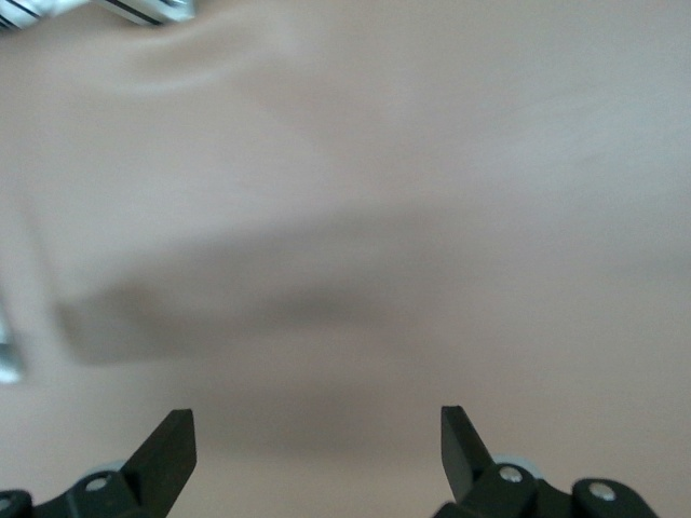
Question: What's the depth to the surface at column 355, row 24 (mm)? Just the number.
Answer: 444

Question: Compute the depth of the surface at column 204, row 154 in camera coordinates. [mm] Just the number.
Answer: 520

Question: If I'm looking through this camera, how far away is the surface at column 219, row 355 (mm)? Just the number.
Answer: 560

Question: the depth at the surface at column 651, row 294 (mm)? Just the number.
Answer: 413

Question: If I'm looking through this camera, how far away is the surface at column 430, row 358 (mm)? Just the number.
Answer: 488

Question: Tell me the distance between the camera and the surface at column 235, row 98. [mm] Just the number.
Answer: 496

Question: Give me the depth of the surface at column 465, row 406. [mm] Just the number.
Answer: 486

